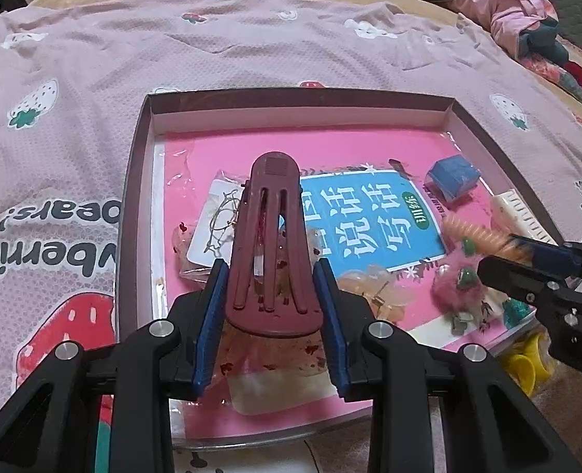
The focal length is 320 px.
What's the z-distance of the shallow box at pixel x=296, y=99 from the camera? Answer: Approximately 24.2cm.
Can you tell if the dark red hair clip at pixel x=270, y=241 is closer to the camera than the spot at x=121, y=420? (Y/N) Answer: N.
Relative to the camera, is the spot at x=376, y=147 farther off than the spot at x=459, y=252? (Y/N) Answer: Y.
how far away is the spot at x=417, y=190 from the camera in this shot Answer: Approximately 23.9cm.
